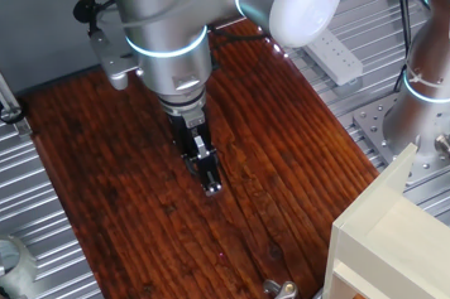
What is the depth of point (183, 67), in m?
0.731
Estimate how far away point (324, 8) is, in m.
0.662
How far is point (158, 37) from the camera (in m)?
0.680
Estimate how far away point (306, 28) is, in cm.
66.4
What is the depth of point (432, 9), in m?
0.965
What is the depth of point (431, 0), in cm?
95.1
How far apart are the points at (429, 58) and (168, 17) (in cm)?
53.7
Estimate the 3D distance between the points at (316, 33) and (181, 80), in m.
0.186
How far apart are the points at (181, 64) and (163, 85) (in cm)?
4.2
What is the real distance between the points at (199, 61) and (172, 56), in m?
0.042
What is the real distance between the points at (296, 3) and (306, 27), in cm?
3.7
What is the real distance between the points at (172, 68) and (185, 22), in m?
0.069
